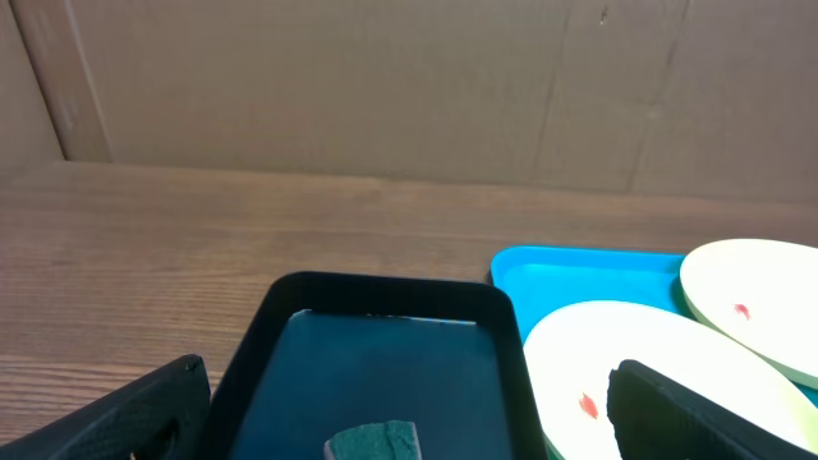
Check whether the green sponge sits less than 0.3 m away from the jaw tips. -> yes
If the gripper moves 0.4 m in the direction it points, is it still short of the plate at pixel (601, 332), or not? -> no
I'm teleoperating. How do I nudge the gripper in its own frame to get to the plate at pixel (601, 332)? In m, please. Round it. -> It's 0.15 m to the right, 0.14 m down and 0.19 m forward.
